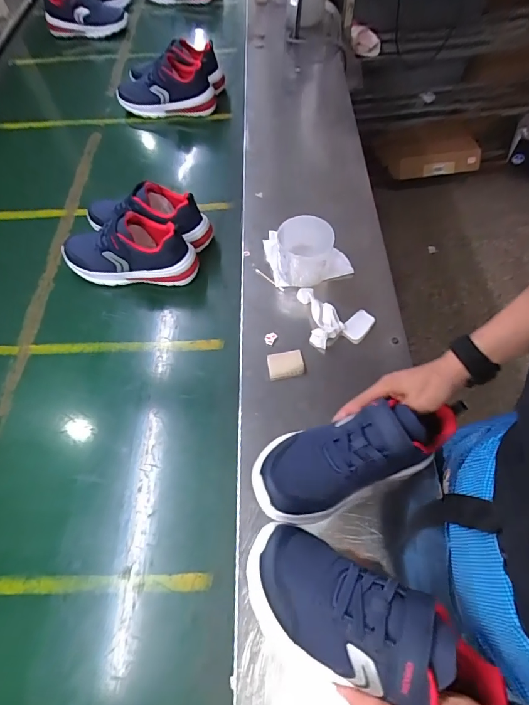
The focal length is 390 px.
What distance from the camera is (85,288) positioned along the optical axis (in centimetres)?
75.2

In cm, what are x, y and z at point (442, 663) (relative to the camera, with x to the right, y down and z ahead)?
(14.2, 24.7, 30.8)

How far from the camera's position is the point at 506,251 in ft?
5.198

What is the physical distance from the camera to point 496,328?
0.409 metres

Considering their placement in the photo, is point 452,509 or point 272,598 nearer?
point 272,598

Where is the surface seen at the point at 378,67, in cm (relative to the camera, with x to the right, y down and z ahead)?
(43.3, -107.6, 148.6)

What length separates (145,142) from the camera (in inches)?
42.19

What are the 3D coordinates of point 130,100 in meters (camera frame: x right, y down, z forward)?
(-0.342, -0.644, 1.020)

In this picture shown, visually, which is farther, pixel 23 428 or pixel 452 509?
pixel 23 428

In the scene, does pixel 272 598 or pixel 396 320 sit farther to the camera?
pixel 396 320

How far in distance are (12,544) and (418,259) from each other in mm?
1586

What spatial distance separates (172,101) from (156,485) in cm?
94.1

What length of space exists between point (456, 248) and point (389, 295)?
3.912ft

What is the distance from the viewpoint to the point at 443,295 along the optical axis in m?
1.528

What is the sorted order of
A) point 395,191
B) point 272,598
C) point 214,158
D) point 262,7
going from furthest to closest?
point 395,191 → point 262,7 → point 214,158 → point 272,598

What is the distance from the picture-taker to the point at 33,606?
1.622ft

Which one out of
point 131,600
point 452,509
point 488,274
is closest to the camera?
point 452,509

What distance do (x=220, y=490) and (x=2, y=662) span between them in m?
0.310

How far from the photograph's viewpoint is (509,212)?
1.675 meters

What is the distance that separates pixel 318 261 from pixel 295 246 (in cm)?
9.3

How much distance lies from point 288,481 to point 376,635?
142 mm

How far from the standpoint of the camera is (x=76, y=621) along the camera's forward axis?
486 mm

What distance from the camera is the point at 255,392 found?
59.6cm
